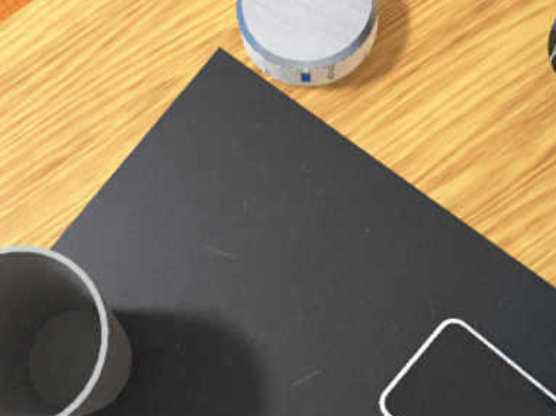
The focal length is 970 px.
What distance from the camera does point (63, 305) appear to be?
557 mm

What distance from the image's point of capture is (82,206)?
591 millimetres

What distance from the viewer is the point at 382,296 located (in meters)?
0.563

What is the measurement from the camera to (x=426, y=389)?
541 mm

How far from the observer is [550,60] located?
0.584 m

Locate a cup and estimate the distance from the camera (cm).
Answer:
[23,342], 55.6 cm

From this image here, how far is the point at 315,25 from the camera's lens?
1.874 ft
